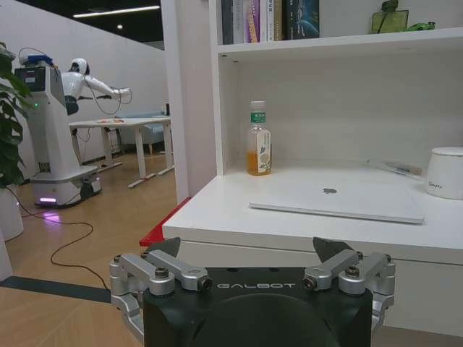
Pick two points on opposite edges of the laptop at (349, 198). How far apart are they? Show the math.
Physical size ~ 28.3 cm
Edge pixels: (261, 190), (415, 205)
Size in pixels = sqrt((415 - 261)**2 + (205 - 190)**2) = 155 px
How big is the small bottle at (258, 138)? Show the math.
Physical size ~ 18.6 cm
Edge pixels: (258, 101), (258, 175)
Size in pixels = 175 - 101 = 74 px
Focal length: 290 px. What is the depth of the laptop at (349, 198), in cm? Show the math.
Depth = focal length * physical size / size in pixels = 290 * 28.3 / 155 = 52.9 cm
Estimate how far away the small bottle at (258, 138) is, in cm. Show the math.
Depth = focal length * physical size / size in pixels = 290 * 18.6 / 74 = 72.9 cm
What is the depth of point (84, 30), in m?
3.945
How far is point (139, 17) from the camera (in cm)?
567.1
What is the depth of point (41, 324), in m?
1.186
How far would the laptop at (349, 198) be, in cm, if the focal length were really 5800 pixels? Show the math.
Depth = focal length * physical size / size in pixels = 5800 * 28.3 / 155 = 1059.0 cm
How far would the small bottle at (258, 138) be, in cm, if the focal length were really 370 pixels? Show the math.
Depth = focal length * physical size / size in pixels = 370 * 18.6 / 74 = 93.0 cm
